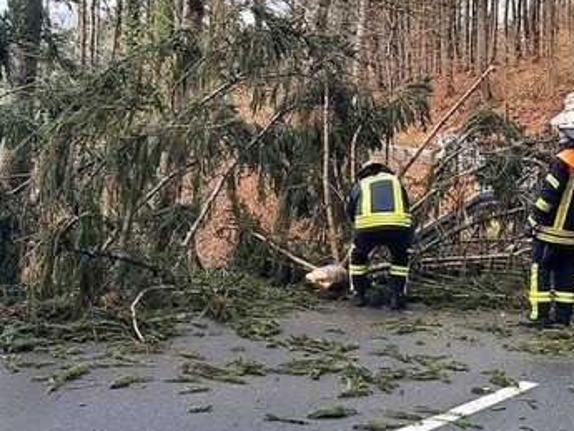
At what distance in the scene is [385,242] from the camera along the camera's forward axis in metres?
8.12

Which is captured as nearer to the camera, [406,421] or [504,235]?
[406,421]

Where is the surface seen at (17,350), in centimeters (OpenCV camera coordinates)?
(-191, 96, 648)

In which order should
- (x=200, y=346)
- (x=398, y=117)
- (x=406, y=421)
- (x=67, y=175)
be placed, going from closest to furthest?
1. (x=406, y=421)
2. (x=200, y=346)
3. (x=67, y=175)
4. (x=398, y=117)

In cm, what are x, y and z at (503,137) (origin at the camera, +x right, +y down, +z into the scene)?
(236, -85, 935)

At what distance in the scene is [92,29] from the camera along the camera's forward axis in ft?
88.2

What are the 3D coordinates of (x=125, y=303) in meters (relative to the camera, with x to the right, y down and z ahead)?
(-1.33, 0.73, 7.45)

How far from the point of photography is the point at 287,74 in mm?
9369

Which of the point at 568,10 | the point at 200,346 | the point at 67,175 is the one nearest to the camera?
the point at 200,346

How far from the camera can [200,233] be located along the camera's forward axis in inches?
391

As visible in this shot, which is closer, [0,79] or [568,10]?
[0,79]

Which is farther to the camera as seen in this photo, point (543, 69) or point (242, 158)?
point (543, 69)

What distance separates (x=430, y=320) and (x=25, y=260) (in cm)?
353

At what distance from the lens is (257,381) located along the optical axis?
580 centimetres

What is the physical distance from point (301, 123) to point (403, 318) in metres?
2.72

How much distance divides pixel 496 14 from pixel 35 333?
3299 centimetres

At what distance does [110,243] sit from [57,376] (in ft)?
6.81

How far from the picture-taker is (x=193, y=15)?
10956 millimetres

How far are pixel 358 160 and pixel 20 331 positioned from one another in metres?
4.40

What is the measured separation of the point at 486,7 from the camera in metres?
33.3

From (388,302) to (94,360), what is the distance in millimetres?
3116

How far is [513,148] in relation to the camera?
9.02 metres

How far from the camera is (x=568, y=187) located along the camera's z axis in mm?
7296
